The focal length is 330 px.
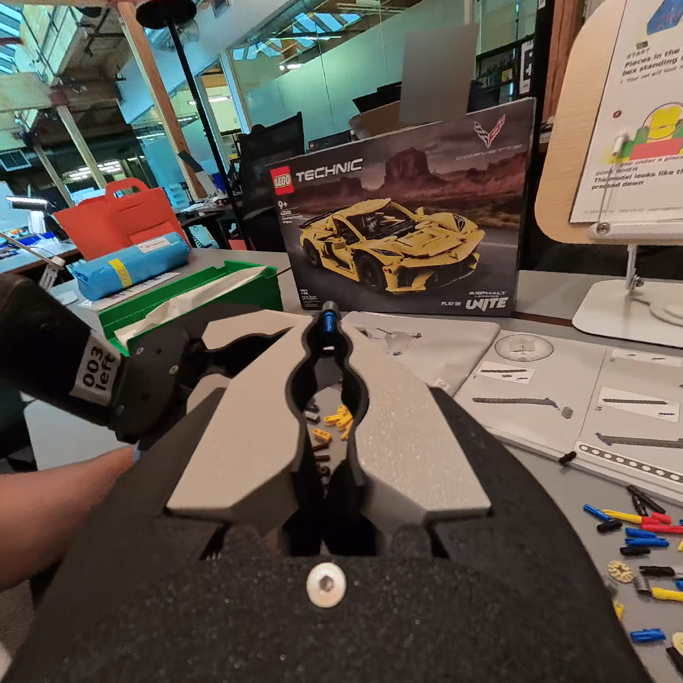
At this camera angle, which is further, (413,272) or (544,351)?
(413,272)

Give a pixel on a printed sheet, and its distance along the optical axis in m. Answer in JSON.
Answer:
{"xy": [660, 96], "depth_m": 0.333}

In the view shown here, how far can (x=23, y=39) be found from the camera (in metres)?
4.753

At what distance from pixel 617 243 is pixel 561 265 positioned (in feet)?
6.565

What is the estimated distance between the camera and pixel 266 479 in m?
0.067

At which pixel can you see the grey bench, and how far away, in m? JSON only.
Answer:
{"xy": [575, 476], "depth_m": 0.273}

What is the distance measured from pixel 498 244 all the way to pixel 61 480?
0.552m

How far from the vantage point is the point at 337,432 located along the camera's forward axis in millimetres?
367

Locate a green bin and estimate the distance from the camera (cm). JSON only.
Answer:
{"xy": [195, 295], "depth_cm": 52.7}

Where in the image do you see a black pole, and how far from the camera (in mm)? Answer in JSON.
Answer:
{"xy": [203, 115], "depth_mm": 2590}

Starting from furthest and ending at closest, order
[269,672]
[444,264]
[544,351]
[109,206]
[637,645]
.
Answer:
[109,206] > [444,264] > [544,351] > [637,645] > [269,672]

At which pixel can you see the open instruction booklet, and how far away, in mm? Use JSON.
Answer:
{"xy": [575, 392], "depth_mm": 344}

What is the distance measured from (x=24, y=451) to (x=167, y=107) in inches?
203.12

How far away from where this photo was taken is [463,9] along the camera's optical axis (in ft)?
10.279

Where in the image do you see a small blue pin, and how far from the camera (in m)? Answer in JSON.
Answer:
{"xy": [327, 323], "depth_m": 0.138}

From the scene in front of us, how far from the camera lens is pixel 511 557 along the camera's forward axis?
5.5cm

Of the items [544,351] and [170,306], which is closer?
[544,351]

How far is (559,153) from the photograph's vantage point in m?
0.393

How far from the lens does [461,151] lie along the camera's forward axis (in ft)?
1.389

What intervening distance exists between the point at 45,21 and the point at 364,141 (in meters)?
7.074

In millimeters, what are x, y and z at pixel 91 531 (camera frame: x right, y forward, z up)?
(-46, 57, -35)

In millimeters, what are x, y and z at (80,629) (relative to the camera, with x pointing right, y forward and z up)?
(-39, 45, -43)

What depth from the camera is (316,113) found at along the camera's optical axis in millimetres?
4691
